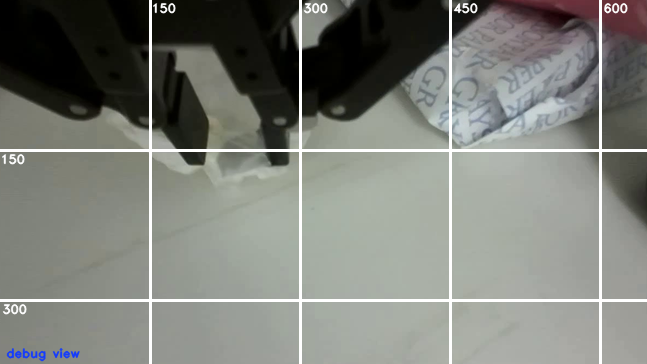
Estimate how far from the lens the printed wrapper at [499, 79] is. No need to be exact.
Approximately 8 inches.
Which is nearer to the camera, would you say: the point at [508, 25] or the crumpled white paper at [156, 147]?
The crumpled white paper at [156, 147].
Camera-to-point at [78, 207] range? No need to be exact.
Approximately 7 inches.
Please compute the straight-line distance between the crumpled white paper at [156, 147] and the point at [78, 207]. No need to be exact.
Approximately 2 inches.
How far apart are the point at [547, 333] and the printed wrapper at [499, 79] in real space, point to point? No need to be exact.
Approximately 5 inches.
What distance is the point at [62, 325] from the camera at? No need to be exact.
Approximately 6 inches.
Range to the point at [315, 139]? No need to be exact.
Approximately 9 inches.
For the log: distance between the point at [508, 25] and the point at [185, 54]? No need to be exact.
Approximately 8 inches.
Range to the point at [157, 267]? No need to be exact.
Approximately 7 inches.
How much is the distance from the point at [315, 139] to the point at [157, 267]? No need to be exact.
Approximately 4 inches.
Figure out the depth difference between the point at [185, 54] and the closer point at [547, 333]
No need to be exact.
Approximately 3 inches.
